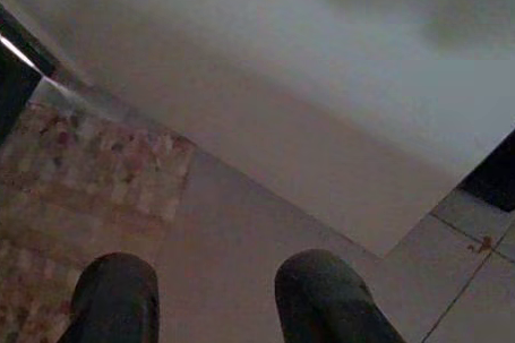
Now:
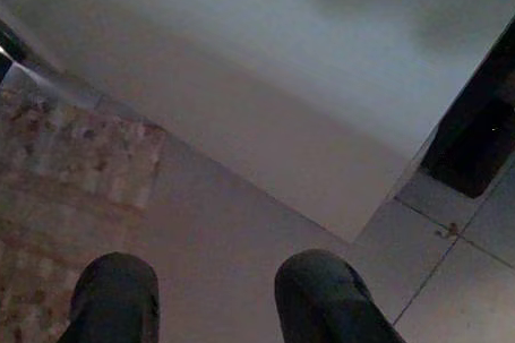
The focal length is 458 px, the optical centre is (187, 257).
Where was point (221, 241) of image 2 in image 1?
[249, 253]
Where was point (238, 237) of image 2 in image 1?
[266, 249]
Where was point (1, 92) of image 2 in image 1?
[30, 105]
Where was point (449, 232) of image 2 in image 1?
[483, 246]
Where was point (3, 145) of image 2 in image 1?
[33, 157]
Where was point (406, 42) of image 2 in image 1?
[479, 65]
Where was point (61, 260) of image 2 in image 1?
hidden
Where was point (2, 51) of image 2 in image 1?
[33, 66]
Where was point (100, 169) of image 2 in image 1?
[128, 181]
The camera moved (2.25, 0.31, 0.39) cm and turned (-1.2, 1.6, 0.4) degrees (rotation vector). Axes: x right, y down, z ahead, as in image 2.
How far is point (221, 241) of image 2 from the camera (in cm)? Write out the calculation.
Match in image 1: (249, 253)
Lens distortion: small
With the camera's turn undone = (249, 253) rotated by (1.2, -1.6, -0.4) degrees = (236, 243)
Disparity in x = 236 - 221 = 15 px
Pixels from centre = 236 - 187 = 49 px
Depth = (focal length * move right - pixels from centre * move ahead) / disparity = (458 * 2.25 - 49 * 0.39) / 15 = (1030.5 - 19.11) / 15 = 1011.39 / 15 = 67.4 cm
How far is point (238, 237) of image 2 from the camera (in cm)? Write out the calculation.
Match in image 1: (266, 249)
Lens distortion: small
With the camera's turn undone = (266, 249) rotated by (1.2, -1.6, -0.4) degrees = (253, 239)
Disparity in x = 253 - 238 = 15 px
Pixels from centre = 253 - 187 = 66 px
Depth = (focal length * move right - pixels from centre * move ahead) / disparity = (458 * 2.25 - 66 * 0.39) / 15 = (1030.5 - 25.74) / 15 = 1004.76 / 15 = 67.0 cm
